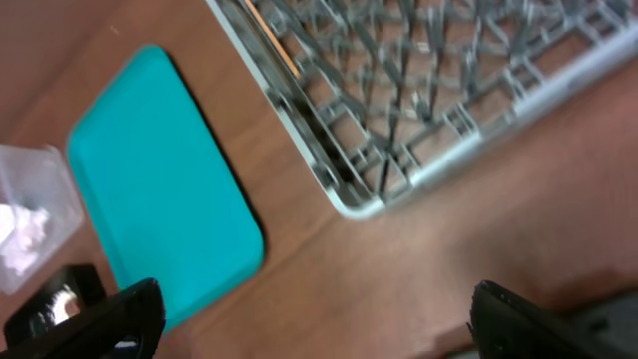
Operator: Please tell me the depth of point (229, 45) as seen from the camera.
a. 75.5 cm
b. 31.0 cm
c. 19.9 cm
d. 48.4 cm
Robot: d
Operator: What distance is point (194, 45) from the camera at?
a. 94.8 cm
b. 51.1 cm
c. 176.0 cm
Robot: b
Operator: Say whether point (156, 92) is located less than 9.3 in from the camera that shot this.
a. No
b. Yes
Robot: a
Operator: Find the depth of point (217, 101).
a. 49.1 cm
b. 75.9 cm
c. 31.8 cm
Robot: a
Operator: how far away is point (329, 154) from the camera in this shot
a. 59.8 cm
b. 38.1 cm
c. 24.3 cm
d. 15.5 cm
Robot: b
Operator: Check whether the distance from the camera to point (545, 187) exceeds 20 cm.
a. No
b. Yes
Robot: b
